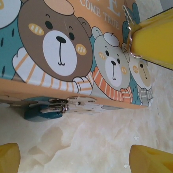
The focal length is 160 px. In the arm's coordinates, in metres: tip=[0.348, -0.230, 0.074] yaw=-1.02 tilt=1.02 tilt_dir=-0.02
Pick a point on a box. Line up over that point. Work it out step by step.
Box: pixel (1, 84)
Where the gripper would land: (30, 151)
Offset right in the image ≈ -0.050 m
Offset up in the image ≈ 0.028 m
Image right, in the arm's axes = (cos(yaw), sin(yaw)) = (cos(-1.02), sin(-1.02)) = (0.523, -0.852)
Image up, in the arm's axes = (-sin(yaw), cos(yaw)) = (0.852, 0.523)
Move = offset right × image right + offset up × image up = -0.050 × (0.523, -0.852) + 0.028 × (0.852, 0.523) = (-0.002, 0.057) m
New position = tip + move = (0.348, -0.230) + (-0.002, 0.057) = (0.346, -0.173) m
Distance to move = √((-0.002)² + 0.057²) = 0.057 m
Lined up to begin with (within 0.02 m)? 0.057 ≥ 0.02, so no
